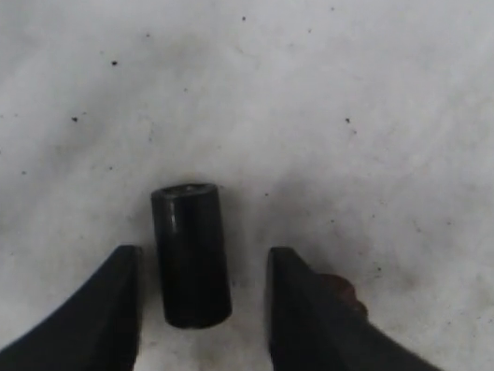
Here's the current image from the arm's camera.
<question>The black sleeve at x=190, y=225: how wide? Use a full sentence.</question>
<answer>To grasp the black sleeve at x=190, y=225, the gripper must open about 1.8 centimeters.</answer>
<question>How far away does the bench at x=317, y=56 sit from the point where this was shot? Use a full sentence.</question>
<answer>Judging by eye, the bench at x=317, y=56 is 13.7 centimeters from the camera.</answer>
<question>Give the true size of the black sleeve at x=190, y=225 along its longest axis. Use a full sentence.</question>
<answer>The longest measurement of the black sleeve at x=190, y=225 is around 3.8 centimeters.</answer>
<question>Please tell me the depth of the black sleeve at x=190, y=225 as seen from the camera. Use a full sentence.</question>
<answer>The range from the camera to the black sleeve at x=190, y=225 is 12.0 centimeters.</answer>
